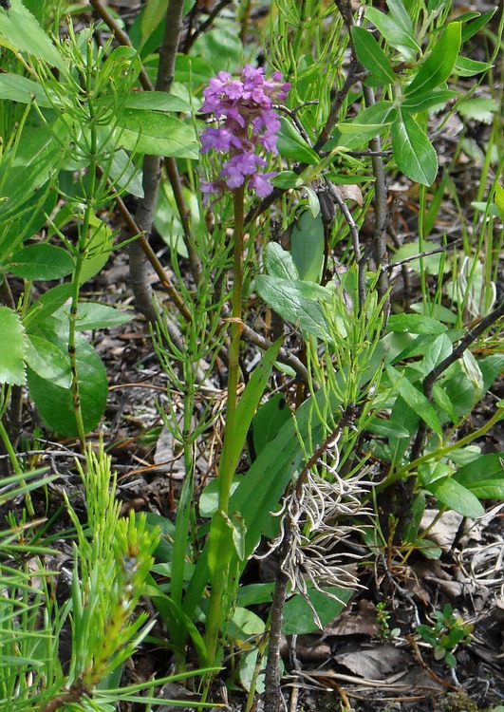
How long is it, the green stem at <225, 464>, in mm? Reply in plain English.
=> The physical length of the green stem at <225, 464> comes to roughly 193 millimeters.
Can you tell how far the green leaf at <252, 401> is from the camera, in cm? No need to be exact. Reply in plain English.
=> The green leaf at <252, 401> lies at roughly 45 centimeters from the camera.
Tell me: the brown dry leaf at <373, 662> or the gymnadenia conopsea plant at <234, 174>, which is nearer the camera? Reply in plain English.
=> Of the gymnadenia conopsea plant at <234, 174> and the brown dry leaf at <373, 662>, the one nearer the lens is the gymnadenia conopsea plant.
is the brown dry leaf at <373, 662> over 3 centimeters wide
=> nope
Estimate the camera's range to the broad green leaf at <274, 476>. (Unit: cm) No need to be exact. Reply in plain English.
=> The z-distance from the camera to the broad green leaf at <274, 476> is 48 centimeters.
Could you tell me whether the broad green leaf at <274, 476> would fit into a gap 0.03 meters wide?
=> yep
